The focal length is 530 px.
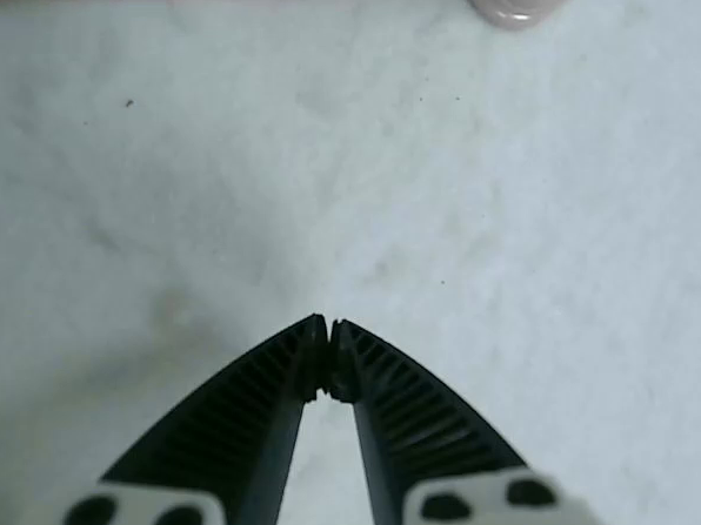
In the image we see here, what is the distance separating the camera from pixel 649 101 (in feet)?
0.748

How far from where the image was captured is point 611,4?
220 mm

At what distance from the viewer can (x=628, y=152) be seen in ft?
0.732

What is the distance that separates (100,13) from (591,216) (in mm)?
188

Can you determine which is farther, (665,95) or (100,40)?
(665,95)

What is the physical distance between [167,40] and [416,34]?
0.084 metres

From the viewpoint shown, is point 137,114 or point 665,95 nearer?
point 137,114

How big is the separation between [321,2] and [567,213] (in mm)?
122

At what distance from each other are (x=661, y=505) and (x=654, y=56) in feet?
0.646

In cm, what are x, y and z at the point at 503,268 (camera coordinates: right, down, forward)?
(5.9, 0.2, 20.2)

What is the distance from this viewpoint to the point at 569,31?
0.692 feet

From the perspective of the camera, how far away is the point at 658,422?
22.8 centimetres

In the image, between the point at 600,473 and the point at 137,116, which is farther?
the point at 600,473

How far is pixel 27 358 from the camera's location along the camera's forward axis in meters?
0.144

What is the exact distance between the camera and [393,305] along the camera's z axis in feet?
0.610

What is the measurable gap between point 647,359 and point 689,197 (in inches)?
3.05

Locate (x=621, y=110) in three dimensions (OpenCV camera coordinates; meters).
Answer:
(0.114, -0.064, 0.221)

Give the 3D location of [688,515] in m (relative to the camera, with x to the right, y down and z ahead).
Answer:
(0.153, 0.115, 0.236)

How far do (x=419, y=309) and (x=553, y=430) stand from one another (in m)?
0.076

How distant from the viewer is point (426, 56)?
0.189m

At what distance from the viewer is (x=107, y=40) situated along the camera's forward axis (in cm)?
15.3
